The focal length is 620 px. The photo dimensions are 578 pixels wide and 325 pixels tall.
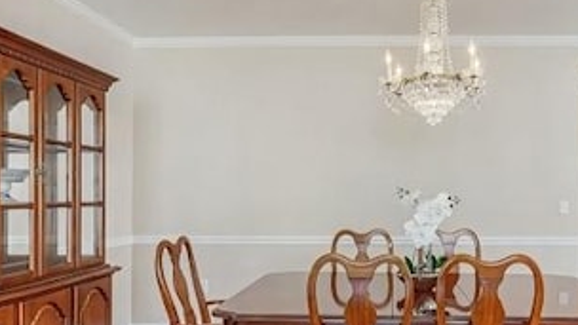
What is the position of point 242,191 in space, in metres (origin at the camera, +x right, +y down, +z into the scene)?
(-0.38, 0.25, 5.48)

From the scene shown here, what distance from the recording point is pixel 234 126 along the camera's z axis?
5517 mm

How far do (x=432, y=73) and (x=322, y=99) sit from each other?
215 centimetres

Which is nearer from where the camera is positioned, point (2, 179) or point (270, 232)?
point (2, 179)

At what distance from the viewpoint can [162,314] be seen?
5610mm

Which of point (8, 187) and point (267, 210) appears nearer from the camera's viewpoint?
point (8, 187)

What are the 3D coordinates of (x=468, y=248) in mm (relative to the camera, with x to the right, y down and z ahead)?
(1542, 734, 5131)

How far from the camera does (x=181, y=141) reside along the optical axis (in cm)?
559

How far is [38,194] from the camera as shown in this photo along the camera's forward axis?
134 inches

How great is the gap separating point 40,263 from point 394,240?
9.23 feet

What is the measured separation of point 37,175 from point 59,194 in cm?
28

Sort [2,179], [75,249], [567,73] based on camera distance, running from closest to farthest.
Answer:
[2,179], [75,249], [567,73]

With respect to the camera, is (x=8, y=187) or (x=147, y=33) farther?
(x=147, y=33)

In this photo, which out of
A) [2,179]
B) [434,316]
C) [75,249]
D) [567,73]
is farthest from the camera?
[567,73]

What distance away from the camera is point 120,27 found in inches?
210

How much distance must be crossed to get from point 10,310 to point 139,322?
2673mm

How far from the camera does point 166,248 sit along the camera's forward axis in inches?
125

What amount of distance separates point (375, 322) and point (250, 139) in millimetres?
3203

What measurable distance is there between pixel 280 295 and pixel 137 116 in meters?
3.01

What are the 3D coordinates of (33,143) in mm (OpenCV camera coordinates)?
(-1275, -89, 3373)

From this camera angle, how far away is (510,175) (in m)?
5.14

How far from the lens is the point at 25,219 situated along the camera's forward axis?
3.30 m

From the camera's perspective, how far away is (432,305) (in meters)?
2.83
